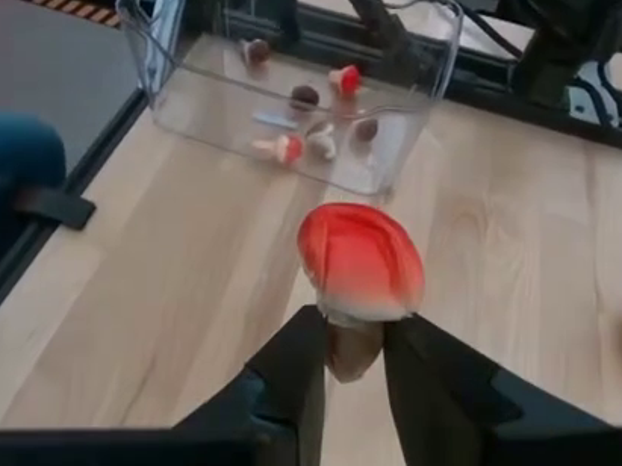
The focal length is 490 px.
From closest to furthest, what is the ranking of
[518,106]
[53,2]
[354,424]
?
[354,424], [518,106], [53,2]

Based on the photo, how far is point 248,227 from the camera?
1.288 feet

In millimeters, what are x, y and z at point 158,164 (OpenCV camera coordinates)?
(-131, -59, 419)

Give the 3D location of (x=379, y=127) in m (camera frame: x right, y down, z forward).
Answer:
(0.065, -0.100, 0.469)

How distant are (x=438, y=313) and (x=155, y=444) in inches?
13.91

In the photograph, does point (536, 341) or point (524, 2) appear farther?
point (524, 2)

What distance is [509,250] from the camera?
0.413 meters

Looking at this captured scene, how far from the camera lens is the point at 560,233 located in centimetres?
43.0

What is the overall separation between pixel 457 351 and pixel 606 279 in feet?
1.299

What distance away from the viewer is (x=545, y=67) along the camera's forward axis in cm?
47.5

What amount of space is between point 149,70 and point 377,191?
23.1 centimetres

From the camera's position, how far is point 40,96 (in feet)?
4.980

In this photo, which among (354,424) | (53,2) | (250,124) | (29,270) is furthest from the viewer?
(53,2)

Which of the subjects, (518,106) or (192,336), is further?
(518,106)

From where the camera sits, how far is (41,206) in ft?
1.207

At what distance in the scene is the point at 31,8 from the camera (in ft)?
5.814

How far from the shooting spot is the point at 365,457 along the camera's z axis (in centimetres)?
30.2

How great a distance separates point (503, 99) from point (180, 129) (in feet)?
1.070

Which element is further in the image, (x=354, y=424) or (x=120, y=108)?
(x=120, y=108)

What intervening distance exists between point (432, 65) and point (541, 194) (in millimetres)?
166

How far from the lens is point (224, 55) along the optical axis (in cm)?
51.1

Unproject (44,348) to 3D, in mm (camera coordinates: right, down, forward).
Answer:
(-174, 76, 316)

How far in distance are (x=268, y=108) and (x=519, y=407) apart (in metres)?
0.354
